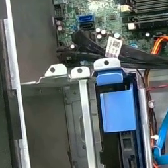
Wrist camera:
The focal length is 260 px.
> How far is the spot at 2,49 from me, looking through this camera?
Roughly 17.5 cm
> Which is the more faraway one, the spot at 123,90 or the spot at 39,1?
The spot at 39,1
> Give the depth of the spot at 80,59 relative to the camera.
Roughly 27.5 cm
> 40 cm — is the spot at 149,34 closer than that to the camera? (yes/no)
Yes
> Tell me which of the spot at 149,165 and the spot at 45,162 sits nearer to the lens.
The spot at 149,165
